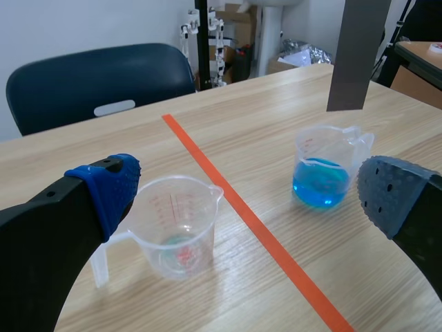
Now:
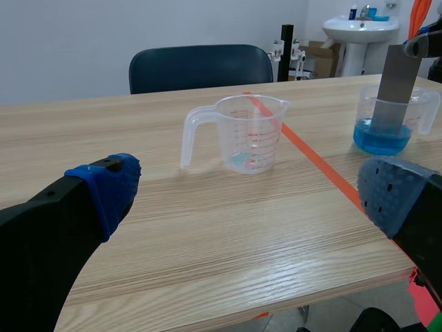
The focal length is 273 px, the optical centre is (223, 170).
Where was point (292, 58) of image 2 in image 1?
[210, 28]
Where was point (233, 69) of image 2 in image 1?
[146, 76]
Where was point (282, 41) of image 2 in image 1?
[197, 11]
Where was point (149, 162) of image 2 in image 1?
hidden
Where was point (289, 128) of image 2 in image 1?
[222, 176]
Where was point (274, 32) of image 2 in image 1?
[187, 0]
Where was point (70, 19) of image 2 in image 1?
out of view
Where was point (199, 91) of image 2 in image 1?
[107, 121]
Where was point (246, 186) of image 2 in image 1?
[185, 300]
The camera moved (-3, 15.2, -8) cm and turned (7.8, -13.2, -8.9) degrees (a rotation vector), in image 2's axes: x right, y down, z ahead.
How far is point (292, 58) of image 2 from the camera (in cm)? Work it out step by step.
Match in image 1: (210, 28)
Lens distortion: small
Without the rotation = (210, 28) rotated by (-7.8, 13.2, 8.9) degrees = (291, 74)
Disparity in y = 74 − 58 = 16 px
Pixels from centre = 74 − 170 = -96 px
Depth = (focal length × move down − pixels from centre × move ahead) / disparity = (273 × 15.2 − (-96) × (-8)) / 16 = (4149.6 − 768) / 16 = 3381.6 / 16 = 211.3 cm
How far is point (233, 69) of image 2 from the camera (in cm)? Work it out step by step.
Match in image 1: (146, 76)
Lens distortion: small
Without the rotation = (146, 76) rotated by (-7.8, 13.2, 8.9) degrees = (224, 113)
Disparity in y = 113 − 69 = 44 px
Pixels from centre = 113 − 170 = -57 px
Depth = (focal length × move down − pixels from centre × move ahead) / disparity = (273 × 15.2 − (-57) × (-8)) / 44 = (4149.6 − 456) / 44 = 3693.6 / 44 = 83.9 cm
